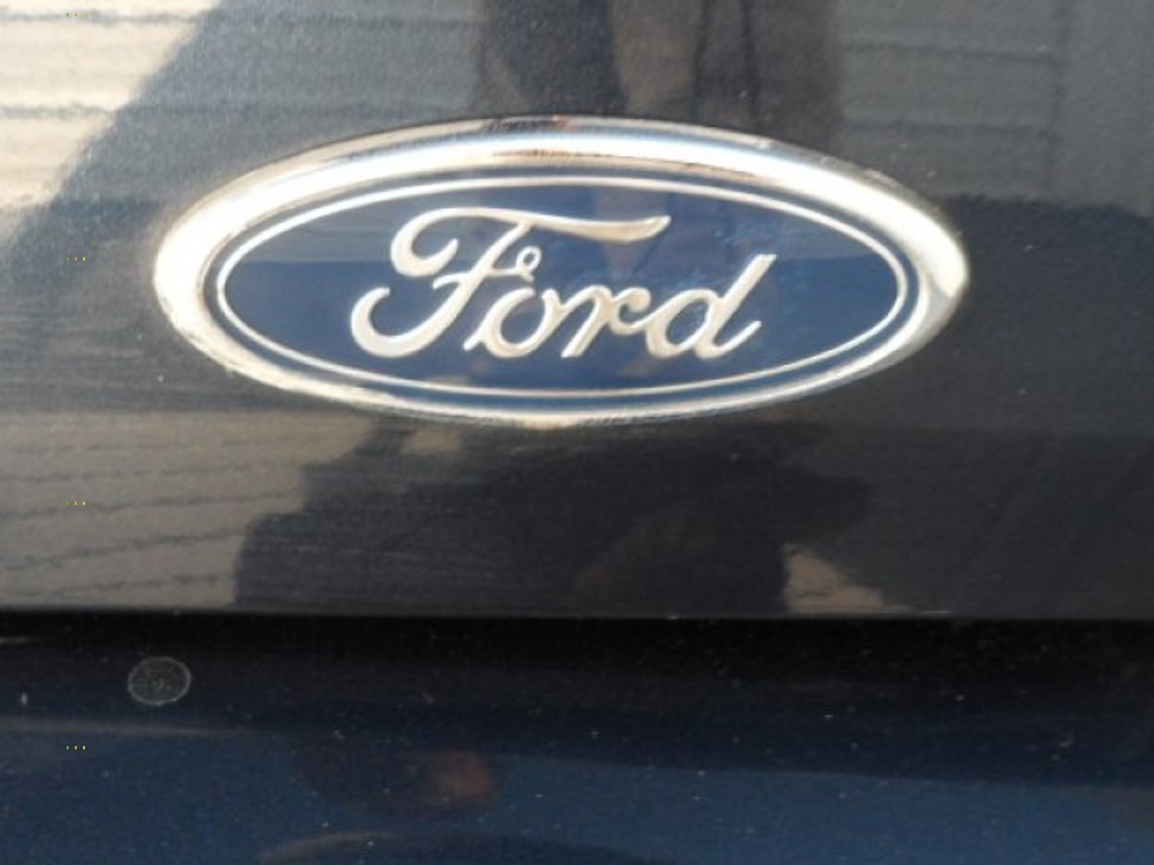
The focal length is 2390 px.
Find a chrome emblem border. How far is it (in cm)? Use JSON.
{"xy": [533, 163], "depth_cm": 42.8}
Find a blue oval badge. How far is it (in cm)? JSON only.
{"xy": [563, 271], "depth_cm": 43.8}
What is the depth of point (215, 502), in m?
0.470
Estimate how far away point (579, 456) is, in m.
0.459
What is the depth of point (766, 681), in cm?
49.6
